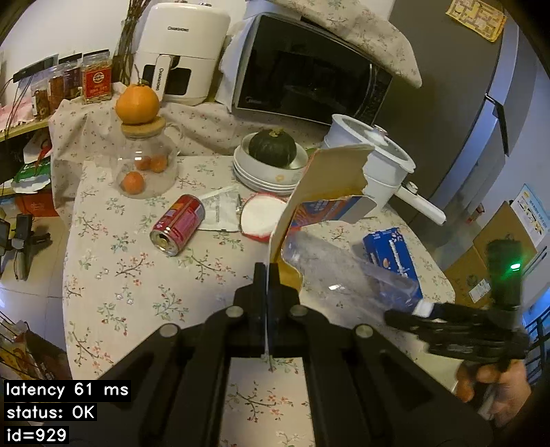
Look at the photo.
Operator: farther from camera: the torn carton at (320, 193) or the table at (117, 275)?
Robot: the table
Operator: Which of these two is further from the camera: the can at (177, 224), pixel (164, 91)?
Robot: pixel (164, 91)
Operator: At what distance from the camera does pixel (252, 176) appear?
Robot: ~407 mm
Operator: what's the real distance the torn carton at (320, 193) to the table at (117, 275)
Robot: ~273 mm
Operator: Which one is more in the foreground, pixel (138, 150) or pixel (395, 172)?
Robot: pixel (138, 150)
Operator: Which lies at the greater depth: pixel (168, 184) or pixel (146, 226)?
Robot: pixel (168, 184)
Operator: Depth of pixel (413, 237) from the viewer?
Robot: ~500 mm
